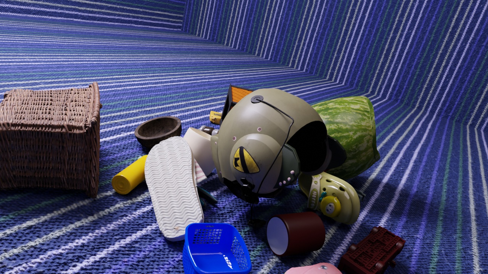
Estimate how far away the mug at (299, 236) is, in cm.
66.2
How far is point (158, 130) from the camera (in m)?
0.887
